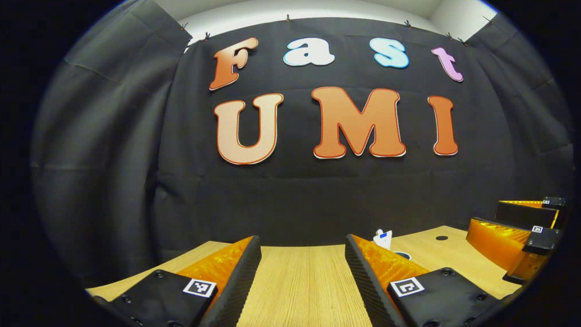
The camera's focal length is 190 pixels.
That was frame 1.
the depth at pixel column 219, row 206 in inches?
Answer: 17.2 inches
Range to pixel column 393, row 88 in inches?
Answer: 15.5 inches
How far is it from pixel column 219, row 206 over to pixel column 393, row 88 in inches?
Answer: 22.8 inches
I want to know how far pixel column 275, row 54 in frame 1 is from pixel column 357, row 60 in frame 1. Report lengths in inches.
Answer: 9.0 inches
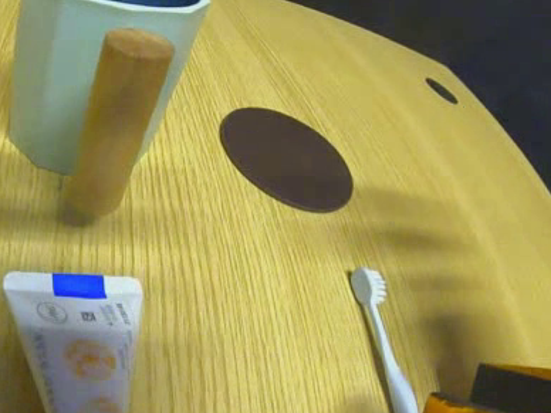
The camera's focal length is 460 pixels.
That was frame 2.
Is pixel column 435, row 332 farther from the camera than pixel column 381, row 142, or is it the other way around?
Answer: pixel column 381, row 142
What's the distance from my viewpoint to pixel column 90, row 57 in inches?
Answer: 6.4 inches
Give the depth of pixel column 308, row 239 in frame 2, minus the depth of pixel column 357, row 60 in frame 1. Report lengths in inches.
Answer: -5.8 inches
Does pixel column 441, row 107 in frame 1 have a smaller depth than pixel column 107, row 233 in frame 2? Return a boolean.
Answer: false
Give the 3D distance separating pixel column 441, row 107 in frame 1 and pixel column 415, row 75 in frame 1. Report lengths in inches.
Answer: 5.2 inches
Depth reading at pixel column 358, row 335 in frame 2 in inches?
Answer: 8.9 inches
